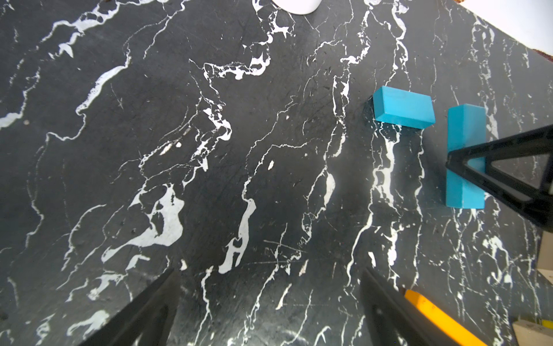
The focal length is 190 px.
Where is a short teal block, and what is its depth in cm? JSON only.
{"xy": [402, 107], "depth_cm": 19.2}
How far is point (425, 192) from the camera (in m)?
0.189
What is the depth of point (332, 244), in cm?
15.7
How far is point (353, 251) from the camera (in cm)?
15.9
